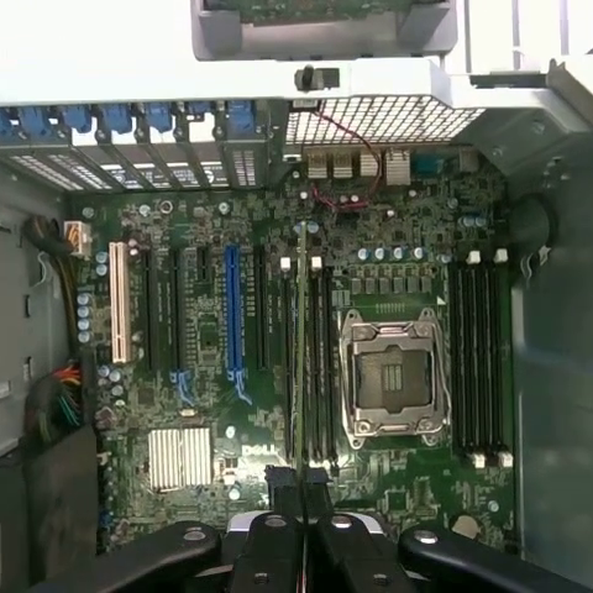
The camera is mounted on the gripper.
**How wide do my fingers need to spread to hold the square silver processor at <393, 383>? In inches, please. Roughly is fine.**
3 inches

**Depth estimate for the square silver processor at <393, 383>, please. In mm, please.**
361 millimeters

